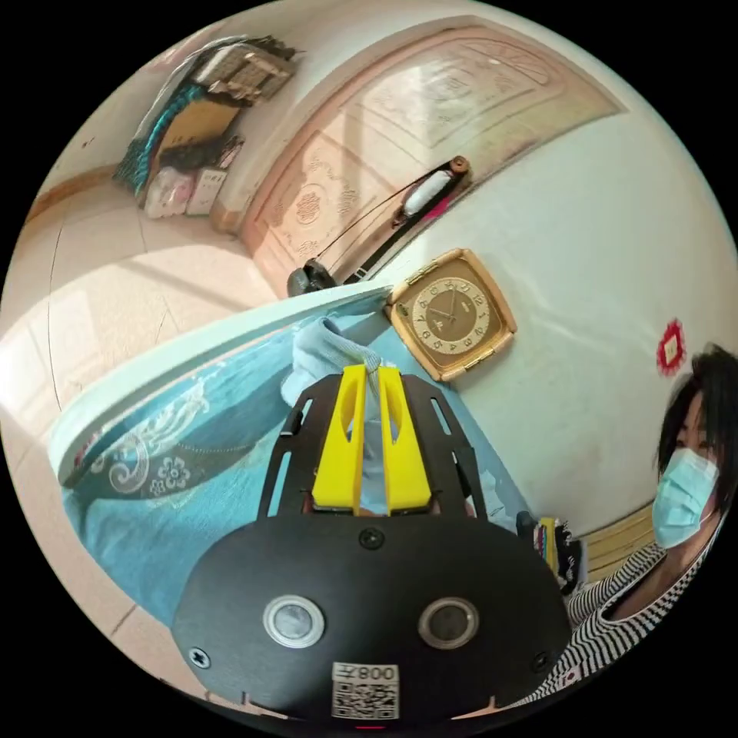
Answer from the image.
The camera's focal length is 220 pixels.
Tell me how far into the scene pixel 443,217 sits, measured from the camera. In cm, please. Just the number.

71.0

Which is closer: pixel 513,484, pixel 454,275?

pixel 454,275

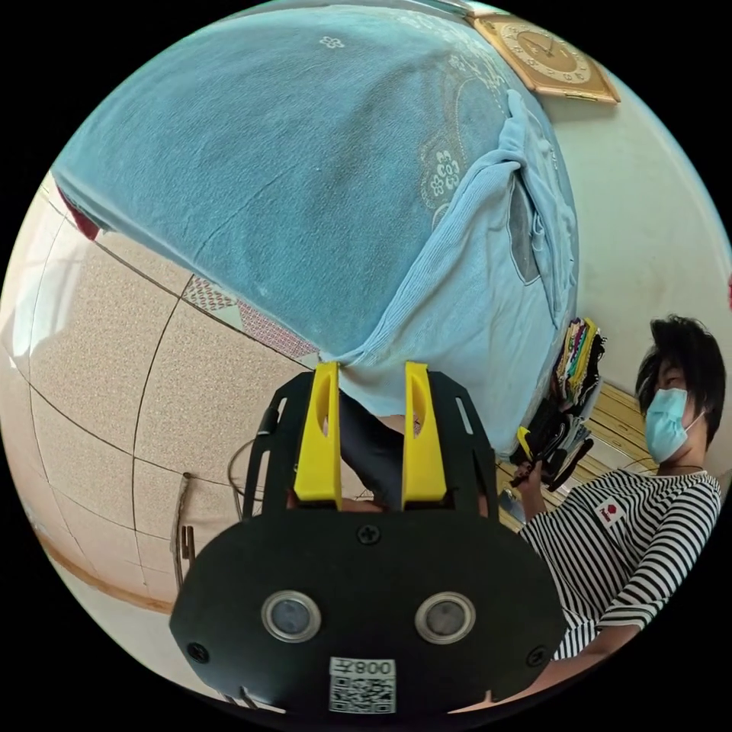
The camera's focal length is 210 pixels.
Tell me how far into the scene pixel 546,342 sits, measured from the camera. In cm, please. Just the number.

59.8

Which is closer: pixel 215,425, pixel 383,249?

pixel 383,249

